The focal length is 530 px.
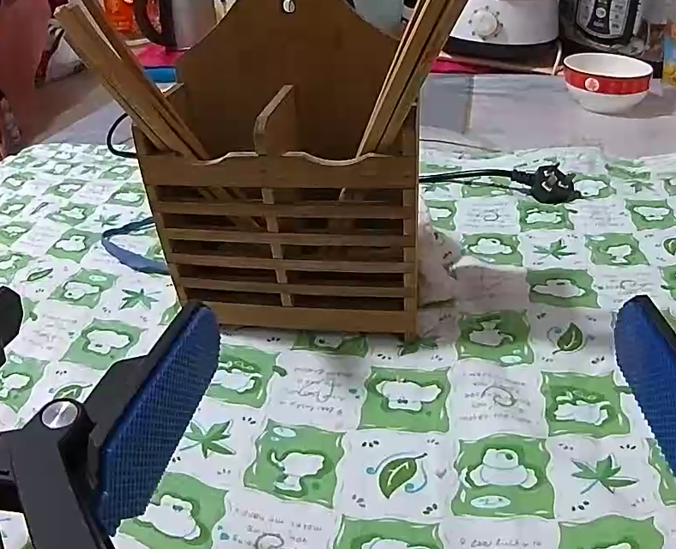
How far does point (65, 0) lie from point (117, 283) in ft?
8.734

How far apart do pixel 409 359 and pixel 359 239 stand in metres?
0.074

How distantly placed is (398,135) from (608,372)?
6.62 inches

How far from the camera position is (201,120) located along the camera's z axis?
0.297 m

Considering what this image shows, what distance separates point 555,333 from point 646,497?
0.117m

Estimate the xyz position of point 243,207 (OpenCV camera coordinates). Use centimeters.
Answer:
(-4.8, -3.3, 26.4)

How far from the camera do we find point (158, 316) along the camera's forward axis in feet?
1.095

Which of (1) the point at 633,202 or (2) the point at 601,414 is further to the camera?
(1) the point at 633,202

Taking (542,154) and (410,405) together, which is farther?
(542,154)

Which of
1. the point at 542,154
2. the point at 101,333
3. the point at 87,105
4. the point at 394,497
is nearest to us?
the point at 394,497

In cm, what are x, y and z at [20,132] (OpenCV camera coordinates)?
(-133.6, -49.5, 184.6)

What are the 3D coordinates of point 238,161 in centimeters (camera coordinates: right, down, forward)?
(-4.8, -5.3, 24.8)

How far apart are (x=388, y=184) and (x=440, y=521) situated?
154 millimetres

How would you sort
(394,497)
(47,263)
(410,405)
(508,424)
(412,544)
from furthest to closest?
(47,263) → (410,405) → (508,424) → (394,497) → (412,544)

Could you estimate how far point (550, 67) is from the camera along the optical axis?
2.439 ft

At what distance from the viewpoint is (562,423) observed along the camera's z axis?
0.235 meters

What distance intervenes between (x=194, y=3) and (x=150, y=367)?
3.324 feet

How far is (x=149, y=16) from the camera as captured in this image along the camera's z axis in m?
0.957

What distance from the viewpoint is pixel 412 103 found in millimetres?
215

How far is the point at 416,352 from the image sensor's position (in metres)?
0.292

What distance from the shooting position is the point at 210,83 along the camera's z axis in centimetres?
28.5

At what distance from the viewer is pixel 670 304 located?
282 millimetres

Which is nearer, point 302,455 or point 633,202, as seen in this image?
point 302,455
